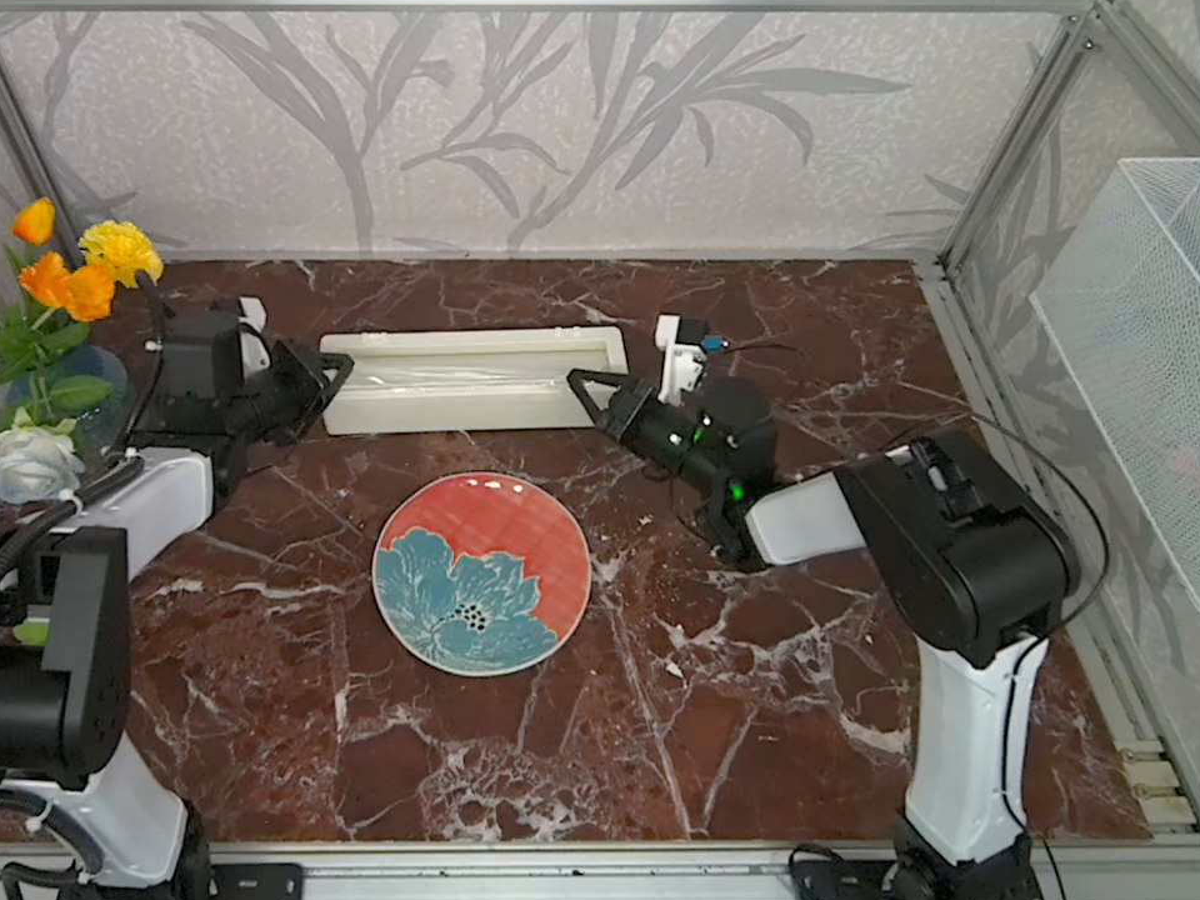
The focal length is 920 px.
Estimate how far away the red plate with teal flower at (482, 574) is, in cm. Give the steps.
Edge pixels: (386, 624), (577, 525)
Actual size ≈ 21.7 cm
Size in pixels = √((577 − 386)² + (624 − 525)²) = 215 px
Distance from the camera = focal length × actual size / size in pixels = 920 × 21.7 / 215 = 92.9 cm
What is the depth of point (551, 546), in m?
0.942
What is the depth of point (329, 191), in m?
1.195
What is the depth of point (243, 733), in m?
0.848
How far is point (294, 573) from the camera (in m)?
0.949
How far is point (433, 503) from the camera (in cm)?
97.8
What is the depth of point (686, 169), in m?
1.174
